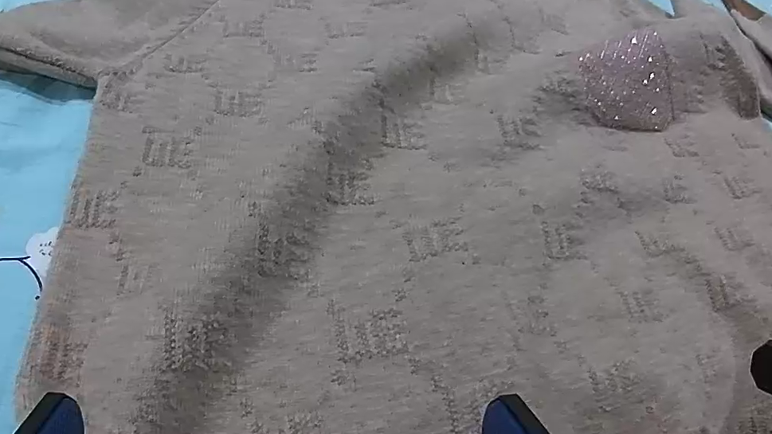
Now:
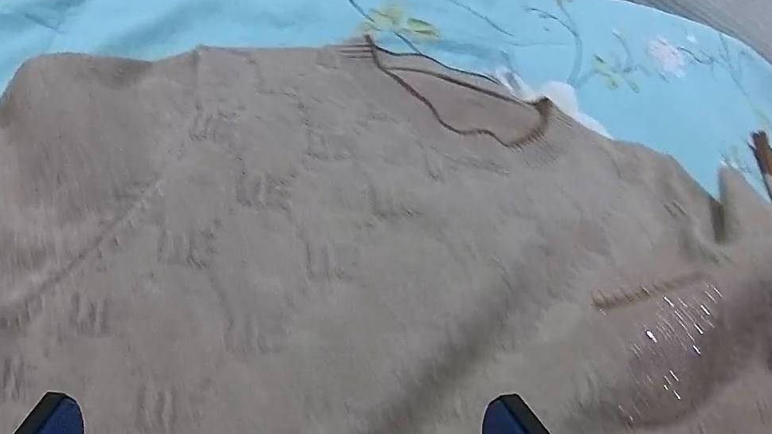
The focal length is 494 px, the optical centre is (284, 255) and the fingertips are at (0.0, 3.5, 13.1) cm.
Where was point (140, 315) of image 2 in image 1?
[215, 59]
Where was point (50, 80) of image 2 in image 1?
out of view
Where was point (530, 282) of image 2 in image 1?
[498, 37]
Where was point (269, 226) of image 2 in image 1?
[299, 16]
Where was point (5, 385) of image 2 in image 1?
[118, 103]
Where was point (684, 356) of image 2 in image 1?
[636, 71]
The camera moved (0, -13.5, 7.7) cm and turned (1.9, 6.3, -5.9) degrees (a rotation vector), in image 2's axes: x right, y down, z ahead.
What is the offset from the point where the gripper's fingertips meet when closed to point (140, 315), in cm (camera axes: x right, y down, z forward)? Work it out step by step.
Match in image 1: (215, 59)
Lens distortion: small
Corrected for the turn = (215, 59) rotated by (-1.9, -6.3, 5.9) degrees = (180, 65)
Shift in y = 65 - 315 = -250 px
Pixels from centre = 65 - 255 = -190 px
Depth = (focal length * move down - pixels from centre * move ahead) / shift = (494 * (-13.5) - (-190) * 7.7) / (-250) = (-6669 - (-1463)) / (-250) = -5206 / (-250) = 20.8 cm
Right of the camera ≈ -6.3 cm
Down from the camera ≈ 2.6 cm
From the fingertips = (right, down, depth) - fingertips = (-6.3, 2.6, 20.8) - (0.0, 3.5, 13.1) = (-6.3, -0.9, 7.7) cm
Is that point where the fingertips would close? no
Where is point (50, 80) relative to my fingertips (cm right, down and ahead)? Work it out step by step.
Match in image 1: out of view, so can't triangulate
Estimated depth ≈ 24.2 cm
Right of the camera ≈ -13.1 cm
Down from the camera ≈ -9.8 cm
From the fingertips = (right, down, depth) - fingertips = (-13.1, -9.8, 24.2) - (0.0, 3.5, 13.1) = (-13.1, -13.3, 11.1) cm
Is that point where the fingertips would close? no
